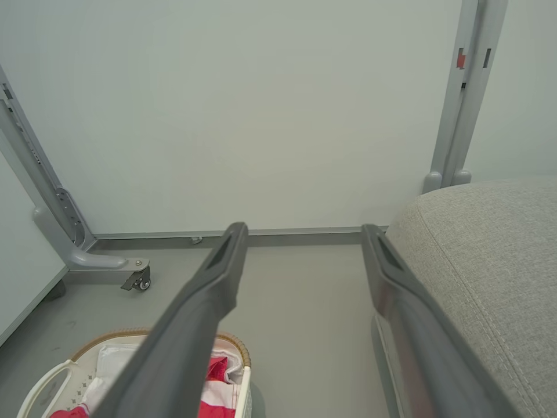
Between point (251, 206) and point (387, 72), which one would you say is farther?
point (251, 206)

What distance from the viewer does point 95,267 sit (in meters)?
0.740

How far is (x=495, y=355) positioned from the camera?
0.220 meters

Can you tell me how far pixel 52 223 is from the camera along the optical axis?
0.690 meters

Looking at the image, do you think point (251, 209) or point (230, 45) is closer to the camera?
point (230, 45)

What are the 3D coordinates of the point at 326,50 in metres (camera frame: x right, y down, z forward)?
(0.096, -0.311, 0.553)

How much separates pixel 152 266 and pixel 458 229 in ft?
2.581

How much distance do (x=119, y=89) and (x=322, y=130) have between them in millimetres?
451

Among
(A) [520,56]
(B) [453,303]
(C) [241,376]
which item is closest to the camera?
(B) [453,303]

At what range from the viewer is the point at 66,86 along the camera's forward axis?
0.633 m

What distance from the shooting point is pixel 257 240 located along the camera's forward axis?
0.886m

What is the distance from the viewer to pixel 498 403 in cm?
4.9

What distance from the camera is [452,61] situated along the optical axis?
1.770 ft

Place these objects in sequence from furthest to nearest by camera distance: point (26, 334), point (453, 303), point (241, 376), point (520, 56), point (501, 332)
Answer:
1. point (26, 334)
2. point (520, 56)
3. point (241, 376)
4. point (453, 303)
5. point (501, 332)

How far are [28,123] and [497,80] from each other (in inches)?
41.44

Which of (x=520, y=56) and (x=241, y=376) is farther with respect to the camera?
(x=520, y=56)

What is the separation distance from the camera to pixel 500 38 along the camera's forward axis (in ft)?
1.663

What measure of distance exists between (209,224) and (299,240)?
0.879 feet

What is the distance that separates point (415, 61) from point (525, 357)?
1.769 ft

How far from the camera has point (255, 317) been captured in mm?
654

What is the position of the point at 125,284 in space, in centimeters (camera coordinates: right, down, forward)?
(-38.0, 18.9, 72.1)

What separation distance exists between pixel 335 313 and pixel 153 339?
62.8cm

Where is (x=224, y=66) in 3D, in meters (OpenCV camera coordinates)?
(-0.110, -0.291, 0.585)
